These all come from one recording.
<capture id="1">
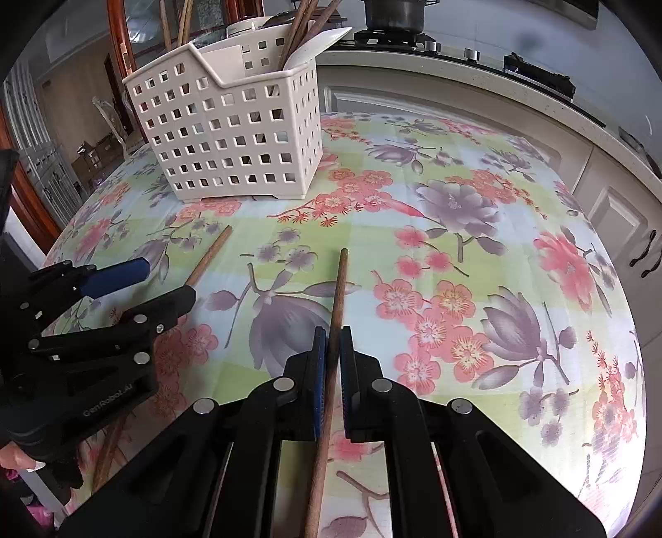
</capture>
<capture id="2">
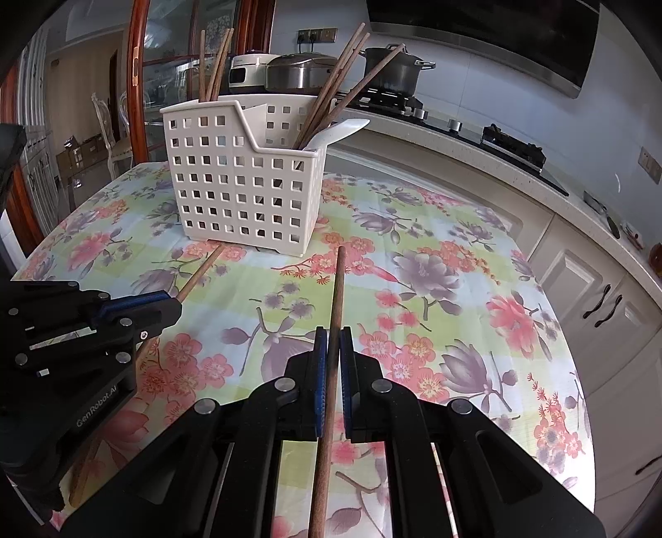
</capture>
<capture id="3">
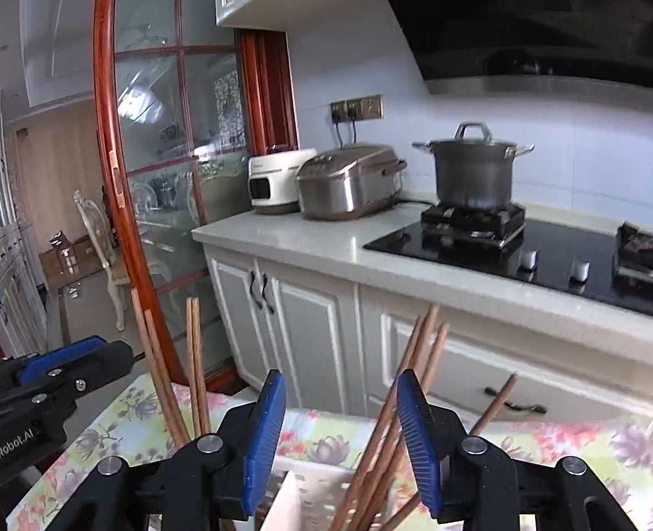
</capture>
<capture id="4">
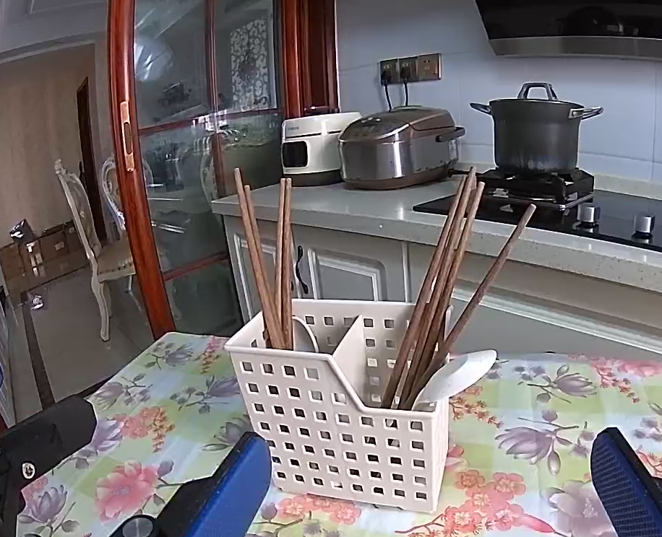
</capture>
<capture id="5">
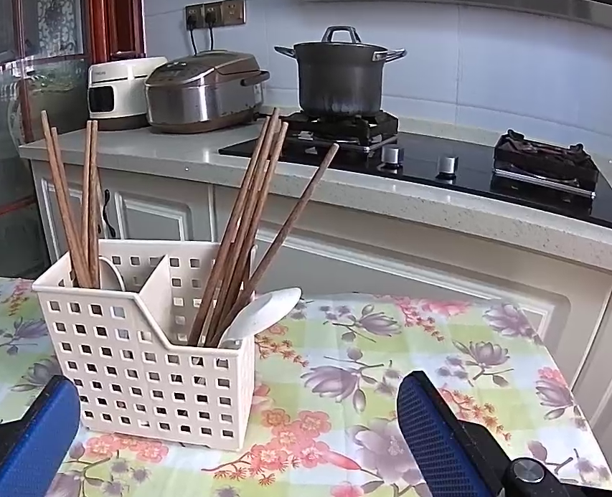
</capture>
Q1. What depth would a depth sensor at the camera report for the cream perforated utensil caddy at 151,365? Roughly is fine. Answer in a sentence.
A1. I'd say 29 centimeters.

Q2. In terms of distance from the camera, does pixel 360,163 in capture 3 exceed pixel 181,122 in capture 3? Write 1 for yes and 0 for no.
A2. 0

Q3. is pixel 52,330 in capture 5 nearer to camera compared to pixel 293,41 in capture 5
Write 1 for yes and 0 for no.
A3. 1

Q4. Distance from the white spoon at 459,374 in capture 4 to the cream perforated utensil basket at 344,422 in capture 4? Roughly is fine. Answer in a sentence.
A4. The distance is about 9 centimeters.

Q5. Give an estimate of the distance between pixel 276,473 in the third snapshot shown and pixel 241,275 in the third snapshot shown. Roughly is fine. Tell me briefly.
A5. Estimated: 94 centimeters.

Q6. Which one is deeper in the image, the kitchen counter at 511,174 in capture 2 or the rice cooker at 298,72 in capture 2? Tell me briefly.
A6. The rice cooker, by depth.

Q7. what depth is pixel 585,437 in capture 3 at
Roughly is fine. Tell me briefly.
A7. 29 centimeters or so.

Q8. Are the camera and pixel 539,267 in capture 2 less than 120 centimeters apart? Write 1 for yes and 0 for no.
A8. 1

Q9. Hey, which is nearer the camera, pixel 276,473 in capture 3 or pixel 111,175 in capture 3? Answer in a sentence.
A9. I'd say pixel 276,473 in capture 3.

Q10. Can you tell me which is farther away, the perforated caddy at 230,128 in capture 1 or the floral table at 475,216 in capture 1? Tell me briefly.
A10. Looks like the floral table.

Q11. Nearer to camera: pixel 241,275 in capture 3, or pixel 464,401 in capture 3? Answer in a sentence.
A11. I'd say pixel 464,401 in capture 3.

